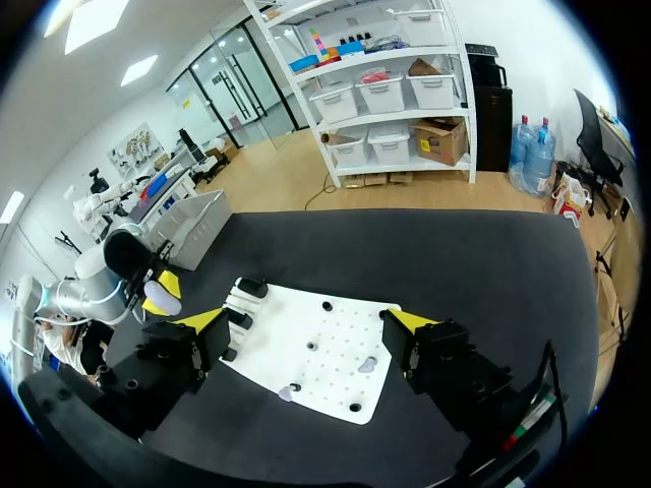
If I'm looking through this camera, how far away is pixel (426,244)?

0.30 m.

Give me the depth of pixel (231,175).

3.17 m.

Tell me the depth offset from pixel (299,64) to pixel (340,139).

0.41 m.

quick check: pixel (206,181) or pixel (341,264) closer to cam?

Pixel (341,264).

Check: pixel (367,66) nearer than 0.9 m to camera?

No.

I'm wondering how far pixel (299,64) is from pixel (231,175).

2.40 m.

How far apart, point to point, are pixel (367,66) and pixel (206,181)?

3.33 m.

